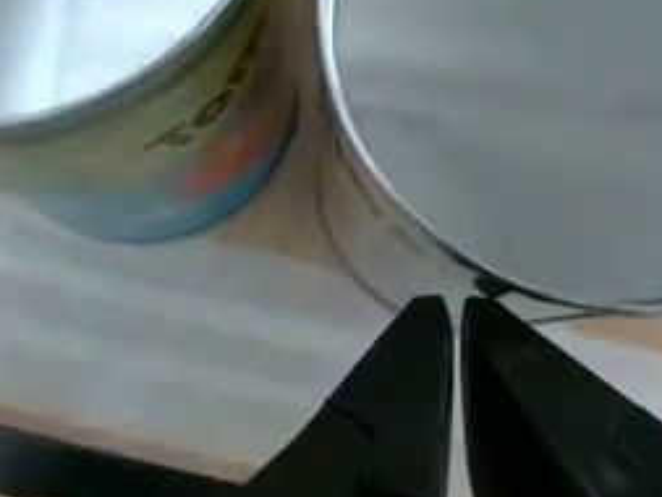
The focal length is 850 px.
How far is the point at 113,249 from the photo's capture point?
7.37 inches

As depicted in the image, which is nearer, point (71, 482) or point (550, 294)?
point (550, 294)

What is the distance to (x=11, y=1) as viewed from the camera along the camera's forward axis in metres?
0.095

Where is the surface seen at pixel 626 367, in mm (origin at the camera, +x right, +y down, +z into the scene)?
(65, 26, 185)

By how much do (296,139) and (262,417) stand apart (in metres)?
0.061

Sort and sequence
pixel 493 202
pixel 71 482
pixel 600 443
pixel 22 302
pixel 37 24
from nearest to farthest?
1. pixel 600 443
2. pixel 37 24
3. pixel 493 202
4. pixel 71 482
5. pixel 22 302

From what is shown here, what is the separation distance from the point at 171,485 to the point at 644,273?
0.298ft

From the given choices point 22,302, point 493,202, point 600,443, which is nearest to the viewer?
point 600,443

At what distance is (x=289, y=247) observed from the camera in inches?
7.39

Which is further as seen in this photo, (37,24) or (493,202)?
(493,202)

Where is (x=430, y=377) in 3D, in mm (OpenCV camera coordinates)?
(10, 12, 82)

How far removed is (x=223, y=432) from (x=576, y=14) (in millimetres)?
112

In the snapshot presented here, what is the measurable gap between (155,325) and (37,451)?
40mm

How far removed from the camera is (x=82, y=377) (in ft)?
0.603

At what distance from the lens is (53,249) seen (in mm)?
187

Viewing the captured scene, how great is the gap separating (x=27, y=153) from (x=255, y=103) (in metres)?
0.041

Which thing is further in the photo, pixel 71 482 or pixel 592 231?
pixel 71 482

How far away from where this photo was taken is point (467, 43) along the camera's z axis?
11.9cm

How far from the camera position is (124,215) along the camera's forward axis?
15.4 cm

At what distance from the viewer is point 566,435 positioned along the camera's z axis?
0.229 feet

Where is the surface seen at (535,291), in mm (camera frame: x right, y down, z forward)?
(27, 6, 110)

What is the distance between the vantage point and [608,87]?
0.391 feet

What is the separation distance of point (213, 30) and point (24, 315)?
0.356 feet
